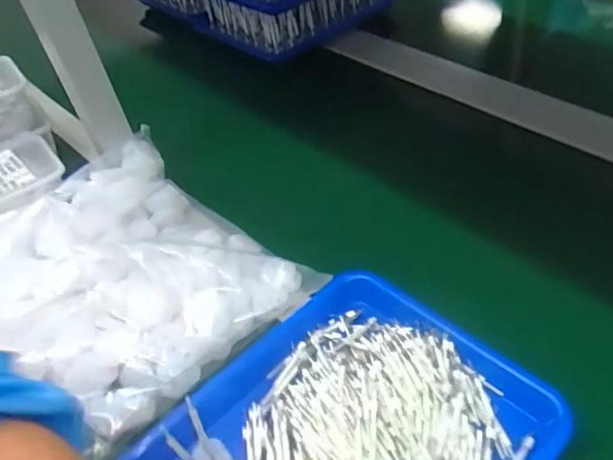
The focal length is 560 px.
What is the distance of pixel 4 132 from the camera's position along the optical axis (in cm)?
74.1

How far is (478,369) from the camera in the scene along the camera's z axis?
0.467 m

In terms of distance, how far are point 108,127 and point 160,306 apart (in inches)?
10.33

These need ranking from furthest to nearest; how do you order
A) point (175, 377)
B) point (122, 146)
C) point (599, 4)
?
1. point (599, 4)
2. point (122, 146)
3. point (175, 377)

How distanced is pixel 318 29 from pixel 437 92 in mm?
259

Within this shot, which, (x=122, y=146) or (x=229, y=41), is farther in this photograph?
(x=229, y=41)

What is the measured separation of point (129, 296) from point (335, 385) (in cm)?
20.7

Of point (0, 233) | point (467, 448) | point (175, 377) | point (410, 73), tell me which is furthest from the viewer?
point (410, 73)

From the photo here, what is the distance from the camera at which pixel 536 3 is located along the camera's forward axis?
4.036 ft

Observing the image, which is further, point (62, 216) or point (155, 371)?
point (62, 216)

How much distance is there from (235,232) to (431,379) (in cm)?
27.9

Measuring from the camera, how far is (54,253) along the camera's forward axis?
1.957ft

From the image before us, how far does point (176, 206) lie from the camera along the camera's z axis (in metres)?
0.669

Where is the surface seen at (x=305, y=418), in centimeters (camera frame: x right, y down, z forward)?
(0.1, 15.3, 45.9)

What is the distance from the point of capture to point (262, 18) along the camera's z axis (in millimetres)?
908

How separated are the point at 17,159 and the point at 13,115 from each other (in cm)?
6.3

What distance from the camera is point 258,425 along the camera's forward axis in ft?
1.518

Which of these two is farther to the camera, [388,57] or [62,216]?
[388,57]

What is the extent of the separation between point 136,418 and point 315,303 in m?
0.180

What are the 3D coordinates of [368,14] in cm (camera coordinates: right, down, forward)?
(12.1, -40.9, 105.0)

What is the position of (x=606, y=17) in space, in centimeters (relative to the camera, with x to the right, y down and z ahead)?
(64.0, -45.1, 111.4)

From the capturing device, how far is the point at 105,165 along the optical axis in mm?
703

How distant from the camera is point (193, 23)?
41.17 inches
